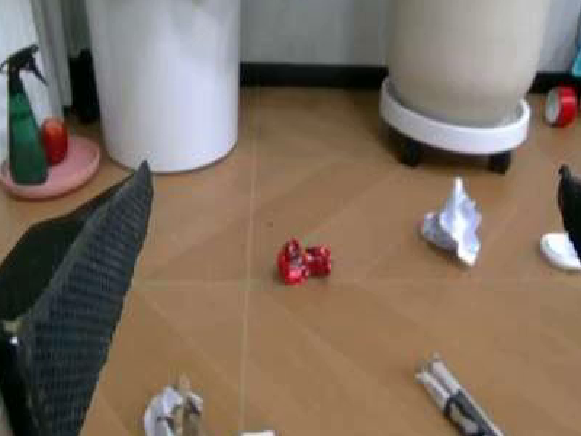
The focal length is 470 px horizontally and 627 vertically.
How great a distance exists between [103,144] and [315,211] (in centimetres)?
59.0

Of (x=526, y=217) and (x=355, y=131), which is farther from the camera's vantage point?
(x=355, y=131)

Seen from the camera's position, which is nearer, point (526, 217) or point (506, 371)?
point (506, 371)

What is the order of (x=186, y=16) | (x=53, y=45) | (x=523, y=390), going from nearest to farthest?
(x=523, y=390), (x=186, y=16), (x=53, y=45)

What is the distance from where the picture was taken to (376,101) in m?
1.512

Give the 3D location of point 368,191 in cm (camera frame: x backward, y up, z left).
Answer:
(-109.7, 4.9, -18.4)

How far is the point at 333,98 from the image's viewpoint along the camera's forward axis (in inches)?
59.53

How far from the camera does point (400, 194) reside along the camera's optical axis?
1094 millimetres

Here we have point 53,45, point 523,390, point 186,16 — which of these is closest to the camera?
point 523,390

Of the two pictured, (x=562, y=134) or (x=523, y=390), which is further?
(x=562, y=134)

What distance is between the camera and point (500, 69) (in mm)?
1036

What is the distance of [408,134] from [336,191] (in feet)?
0.751

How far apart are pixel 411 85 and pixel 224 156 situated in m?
0.494

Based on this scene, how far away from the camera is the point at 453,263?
3.003 feet

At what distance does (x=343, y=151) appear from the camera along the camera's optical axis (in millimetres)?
1241

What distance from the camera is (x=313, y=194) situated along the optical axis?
1083 mm

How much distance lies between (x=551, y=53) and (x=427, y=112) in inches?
29.54

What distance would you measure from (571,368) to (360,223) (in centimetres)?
43.6

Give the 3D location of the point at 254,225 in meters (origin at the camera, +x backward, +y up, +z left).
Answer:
(-0.987, -0.011, 0.075)

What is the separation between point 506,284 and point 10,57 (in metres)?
1.051

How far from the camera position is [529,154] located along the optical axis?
126.6cm

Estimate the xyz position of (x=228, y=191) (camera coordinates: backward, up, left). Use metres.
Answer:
(-1.079, 0.048, 0.142)

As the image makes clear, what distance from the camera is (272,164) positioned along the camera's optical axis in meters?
1.176
